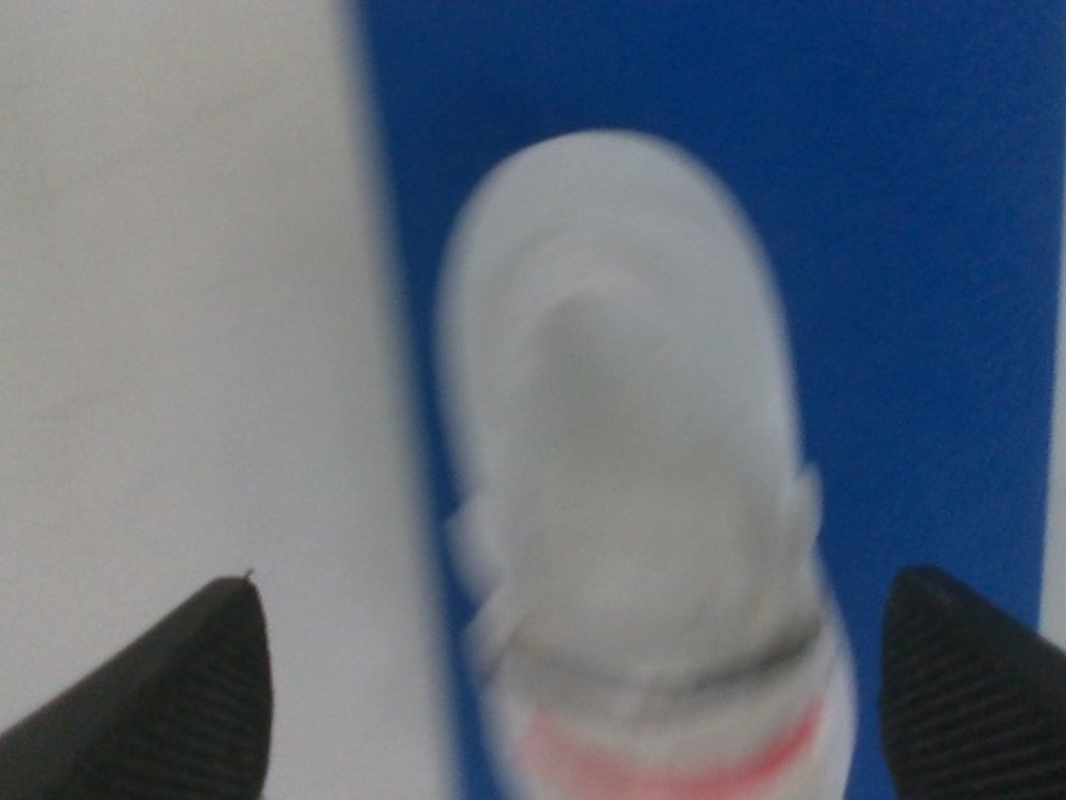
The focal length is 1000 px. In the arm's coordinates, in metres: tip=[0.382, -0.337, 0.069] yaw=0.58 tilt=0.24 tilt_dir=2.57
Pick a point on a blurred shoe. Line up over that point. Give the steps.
Blurred shoe: pixel (631, 445)
Going straight down, the gripper lands at: (598, 544)
Error right in the image ≈ 0.006 m
Error up in the image ≈ 0.015 m
Image right, in the arm's axes = (cos(yaw), sin(yaw)) = (cos(0.58), sin(0.58)) = (0.836, 0.548)
Image up, in the arm's axes = (-sin(yaw), cos(yaw)) = (-0.548, 0.836)
Move = error right × image right + error up × image up = 0.006 × (0.836, 0.548) + 0.015 × (-0.548, 0.836) = (-0.003, 0.016) m
Goal = tip + move = (0.382, -0.337) + (-0.003, 0.016) = (0.379, -0.321) m
Distance to move = √((-0.003)² + 0.016²) = 0.016 m
Lined up before the move (within 0.02 m)? 0.016 < 0.02, so yes
